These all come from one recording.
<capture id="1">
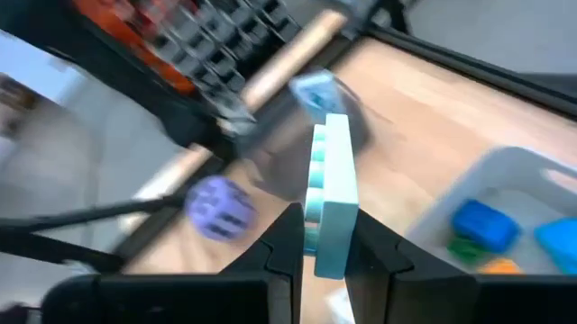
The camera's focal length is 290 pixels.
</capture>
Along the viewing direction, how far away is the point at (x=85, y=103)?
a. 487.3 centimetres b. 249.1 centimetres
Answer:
a. 487.3 centimetres
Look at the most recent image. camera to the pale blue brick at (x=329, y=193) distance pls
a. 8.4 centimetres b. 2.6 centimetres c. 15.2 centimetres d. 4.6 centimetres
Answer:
a. 8.4 centimetres
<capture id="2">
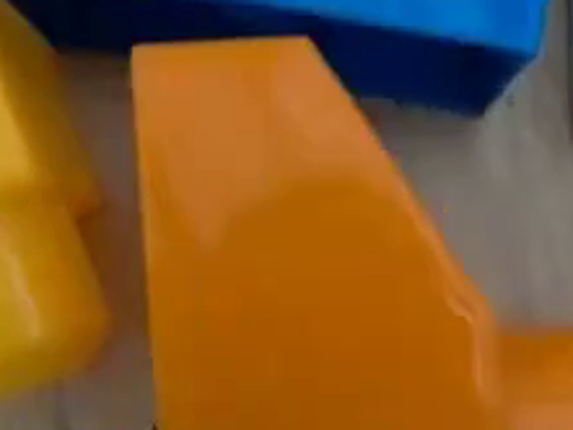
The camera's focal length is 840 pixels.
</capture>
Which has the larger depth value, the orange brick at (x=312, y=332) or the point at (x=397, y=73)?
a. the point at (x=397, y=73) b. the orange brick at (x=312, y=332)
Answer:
a. the point at (x=397, y=73)
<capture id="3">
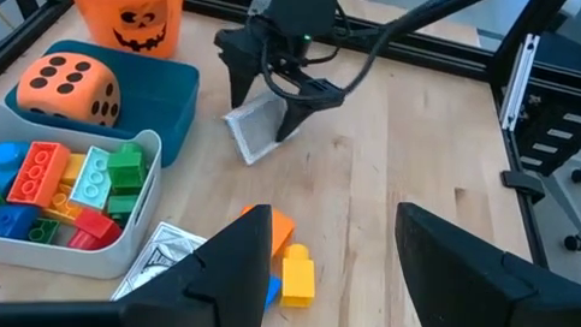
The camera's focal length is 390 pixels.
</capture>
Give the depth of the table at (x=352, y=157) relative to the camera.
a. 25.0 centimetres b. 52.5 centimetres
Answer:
b. 52.5 centimetres
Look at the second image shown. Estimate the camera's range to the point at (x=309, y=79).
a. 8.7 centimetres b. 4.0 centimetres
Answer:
a. 8.7 centimetres
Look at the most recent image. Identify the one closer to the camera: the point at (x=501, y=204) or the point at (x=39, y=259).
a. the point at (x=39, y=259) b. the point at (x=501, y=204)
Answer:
a. the point at (x=39, y=259)
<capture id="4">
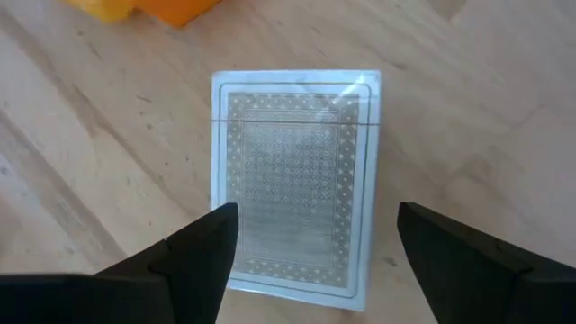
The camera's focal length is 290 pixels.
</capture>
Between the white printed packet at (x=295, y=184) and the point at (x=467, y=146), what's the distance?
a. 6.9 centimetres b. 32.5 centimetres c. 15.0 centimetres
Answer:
a. 6.9 centimetres
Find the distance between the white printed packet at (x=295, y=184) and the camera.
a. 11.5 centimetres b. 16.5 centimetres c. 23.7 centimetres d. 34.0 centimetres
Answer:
a. 11.5 centimetres
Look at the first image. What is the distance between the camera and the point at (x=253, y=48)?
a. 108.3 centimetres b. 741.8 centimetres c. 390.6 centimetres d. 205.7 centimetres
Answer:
d. 205.7 centimetres
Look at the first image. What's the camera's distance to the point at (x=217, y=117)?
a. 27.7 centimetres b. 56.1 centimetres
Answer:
b. 56.1 centimetres
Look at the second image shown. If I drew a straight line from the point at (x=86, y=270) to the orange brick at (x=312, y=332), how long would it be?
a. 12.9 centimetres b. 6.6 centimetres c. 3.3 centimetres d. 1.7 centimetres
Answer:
c. 3.3 centimetres
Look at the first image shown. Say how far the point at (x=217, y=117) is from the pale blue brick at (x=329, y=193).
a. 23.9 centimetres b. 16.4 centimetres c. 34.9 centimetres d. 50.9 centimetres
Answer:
d. 50.9 centimetres
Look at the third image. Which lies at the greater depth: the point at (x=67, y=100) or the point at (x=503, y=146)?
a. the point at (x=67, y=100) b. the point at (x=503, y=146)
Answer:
b. the point at (x=503, y=146)
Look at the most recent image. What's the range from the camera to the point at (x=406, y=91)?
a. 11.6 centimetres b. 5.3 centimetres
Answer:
a. 11.6 centimetres
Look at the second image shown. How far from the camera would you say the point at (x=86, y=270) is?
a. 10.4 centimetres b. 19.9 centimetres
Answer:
a. 10.4 centimetres
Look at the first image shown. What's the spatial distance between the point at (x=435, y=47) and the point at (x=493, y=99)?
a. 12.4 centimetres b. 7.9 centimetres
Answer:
a. 12.4 centimetres
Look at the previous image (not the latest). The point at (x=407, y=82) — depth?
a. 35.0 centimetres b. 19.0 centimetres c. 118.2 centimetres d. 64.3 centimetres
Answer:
d. 64.3 centimetres
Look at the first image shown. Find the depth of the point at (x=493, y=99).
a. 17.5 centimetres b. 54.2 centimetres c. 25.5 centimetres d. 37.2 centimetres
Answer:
d. 37.2 centimetres
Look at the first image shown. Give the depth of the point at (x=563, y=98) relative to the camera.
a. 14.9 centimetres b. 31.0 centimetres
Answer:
b. 31.0 centimetres
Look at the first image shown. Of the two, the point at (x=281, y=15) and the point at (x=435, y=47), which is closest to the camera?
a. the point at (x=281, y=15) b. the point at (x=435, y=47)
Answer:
b. the point at (x=435, y=47)
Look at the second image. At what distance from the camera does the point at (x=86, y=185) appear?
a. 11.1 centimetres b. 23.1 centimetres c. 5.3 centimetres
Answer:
a. 11.1 centimetres
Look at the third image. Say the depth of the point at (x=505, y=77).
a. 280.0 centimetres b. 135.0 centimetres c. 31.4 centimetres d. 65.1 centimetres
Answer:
d. 65.1 centimetres
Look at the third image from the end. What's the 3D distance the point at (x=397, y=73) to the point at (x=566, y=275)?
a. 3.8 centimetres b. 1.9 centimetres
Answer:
a. 3.8 centimetres
